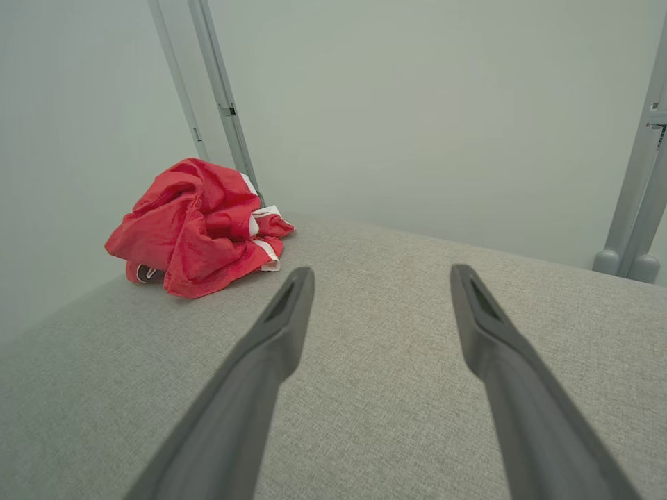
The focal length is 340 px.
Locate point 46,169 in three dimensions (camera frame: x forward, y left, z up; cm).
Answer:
(68.4, 54.2, 15.2)

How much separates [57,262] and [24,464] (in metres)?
0.559

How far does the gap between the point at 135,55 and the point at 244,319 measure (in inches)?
28.76

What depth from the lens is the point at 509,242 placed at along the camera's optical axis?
669 millimetres

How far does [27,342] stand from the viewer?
40.6 centimetres

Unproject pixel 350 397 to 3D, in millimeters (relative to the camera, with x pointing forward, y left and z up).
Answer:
(255, -13, -110)

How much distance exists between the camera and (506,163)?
60.2 cm

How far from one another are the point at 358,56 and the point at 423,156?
0.781ft

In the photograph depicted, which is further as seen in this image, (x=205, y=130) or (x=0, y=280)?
(x=205, y=130)

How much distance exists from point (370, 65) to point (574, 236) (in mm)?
513

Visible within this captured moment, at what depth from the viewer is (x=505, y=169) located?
60.7cm

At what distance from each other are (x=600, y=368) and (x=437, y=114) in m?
0.535

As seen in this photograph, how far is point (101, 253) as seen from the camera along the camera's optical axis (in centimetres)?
78.7

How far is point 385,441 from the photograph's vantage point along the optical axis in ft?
0.731

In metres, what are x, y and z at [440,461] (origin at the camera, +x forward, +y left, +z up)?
(0.204, -0.066, -0.131)

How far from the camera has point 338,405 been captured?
25.2 cm

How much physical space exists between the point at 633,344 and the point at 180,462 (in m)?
0.328

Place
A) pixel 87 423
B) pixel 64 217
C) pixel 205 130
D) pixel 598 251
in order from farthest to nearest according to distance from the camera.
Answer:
pixel 205 130, pixel 64 217, pixel 598 251, pixel 87 423

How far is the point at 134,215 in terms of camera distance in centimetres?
40.9

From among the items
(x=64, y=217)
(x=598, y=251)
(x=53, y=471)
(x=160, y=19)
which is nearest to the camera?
(x=53, y=471)

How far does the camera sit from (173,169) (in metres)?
0.436

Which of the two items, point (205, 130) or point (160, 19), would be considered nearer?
point (160, 19)

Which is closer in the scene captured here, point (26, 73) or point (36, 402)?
point (36, 402)
